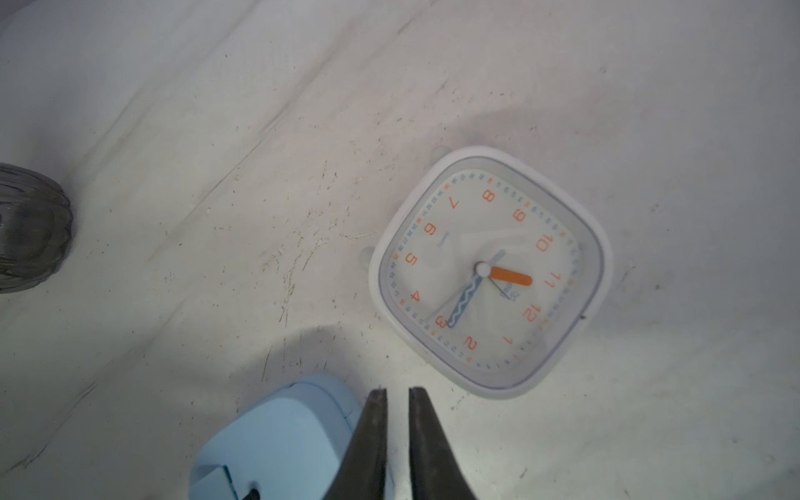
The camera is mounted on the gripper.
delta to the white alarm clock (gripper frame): 43mm to the right, then 22mm up, then 49mm forward.
